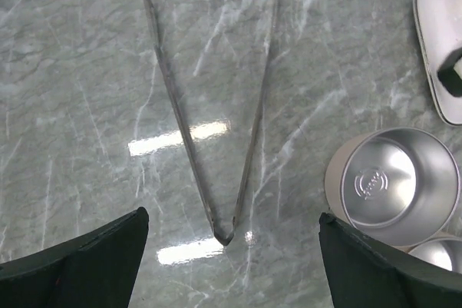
Q1. fingers to the white plate seen at <442, 16> how far
(in centimeters)
A1. 33.3

